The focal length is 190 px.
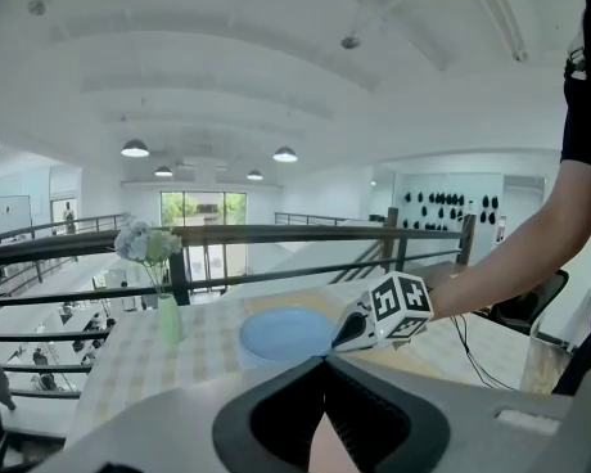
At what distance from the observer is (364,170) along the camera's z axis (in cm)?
378.8

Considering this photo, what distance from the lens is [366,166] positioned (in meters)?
3.764

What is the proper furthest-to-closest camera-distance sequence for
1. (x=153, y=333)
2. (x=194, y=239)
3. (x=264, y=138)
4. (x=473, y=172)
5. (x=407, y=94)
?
(x=264, y=138) > (x=473, y=172) > (x=407, y=94) > (x=194, y=239) > (x=153, y=333)

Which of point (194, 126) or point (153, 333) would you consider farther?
point (194, 126)

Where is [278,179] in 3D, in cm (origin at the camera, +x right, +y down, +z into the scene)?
(-52.8, -169.0, 574.5)

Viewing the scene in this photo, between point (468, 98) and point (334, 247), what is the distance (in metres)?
2.891

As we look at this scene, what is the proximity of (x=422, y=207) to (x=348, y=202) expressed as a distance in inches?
69.99

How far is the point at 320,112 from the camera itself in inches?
150.61

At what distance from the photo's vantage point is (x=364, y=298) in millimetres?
314

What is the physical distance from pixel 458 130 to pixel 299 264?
2938 mm

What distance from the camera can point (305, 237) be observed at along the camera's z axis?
35.35 inches

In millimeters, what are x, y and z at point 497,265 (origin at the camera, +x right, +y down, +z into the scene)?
(293, 35, 193)

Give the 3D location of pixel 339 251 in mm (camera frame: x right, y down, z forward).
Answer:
(619, 204, 2678)

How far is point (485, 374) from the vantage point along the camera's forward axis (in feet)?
0.853

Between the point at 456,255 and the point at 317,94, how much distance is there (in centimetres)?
359.4

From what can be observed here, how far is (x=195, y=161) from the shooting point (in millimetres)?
4920

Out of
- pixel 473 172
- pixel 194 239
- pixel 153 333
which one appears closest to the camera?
pixel 153 333

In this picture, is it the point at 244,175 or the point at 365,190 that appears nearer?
the point at 365,190

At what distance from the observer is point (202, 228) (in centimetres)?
73.5

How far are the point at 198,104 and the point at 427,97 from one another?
4.019 meters

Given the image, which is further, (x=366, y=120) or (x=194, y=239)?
(x=366, y=120)

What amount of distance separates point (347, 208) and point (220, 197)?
141.73 inches

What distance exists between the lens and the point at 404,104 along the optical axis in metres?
2.678
